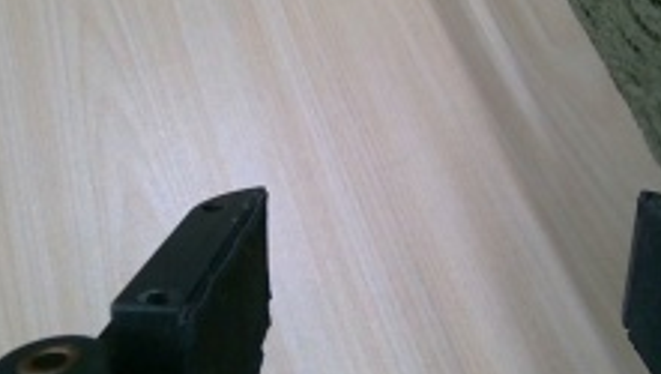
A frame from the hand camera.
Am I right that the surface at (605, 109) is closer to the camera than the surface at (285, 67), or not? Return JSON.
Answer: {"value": true}
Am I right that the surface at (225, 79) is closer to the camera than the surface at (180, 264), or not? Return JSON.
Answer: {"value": false}
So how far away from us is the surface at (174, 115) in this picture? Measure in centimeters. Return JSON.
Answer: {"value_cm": 25.0}
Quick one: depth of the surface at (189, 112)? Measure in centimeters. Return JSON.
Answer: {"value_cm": 24.8}
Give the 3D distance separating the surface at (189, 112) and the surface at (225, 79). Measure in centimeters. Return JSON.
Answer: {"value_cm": 1.8}
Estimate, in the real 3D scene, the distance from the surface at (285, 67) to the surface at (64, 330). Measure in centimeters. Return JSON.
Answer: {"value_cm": 12.2}
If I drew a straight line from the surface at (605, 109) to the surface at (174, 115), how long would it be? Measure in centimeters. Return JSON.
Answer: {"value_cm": 15.5}
